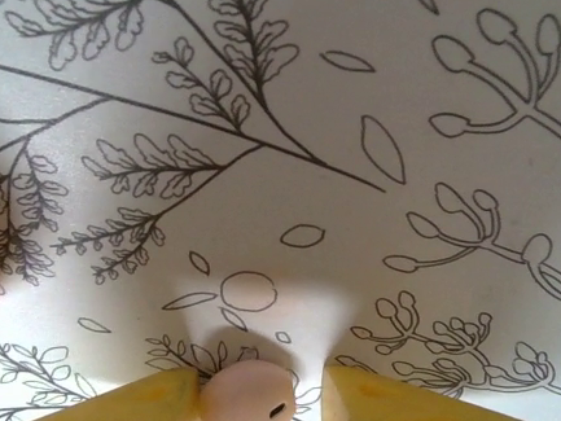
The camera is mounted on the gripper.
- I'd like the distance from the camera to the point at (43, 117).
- Roughly 6.4 cm
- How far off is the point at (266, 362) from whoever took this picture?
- Roughly 9.0 cm
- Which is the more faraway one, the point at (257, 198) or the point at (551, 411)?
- The point at (551, 411)
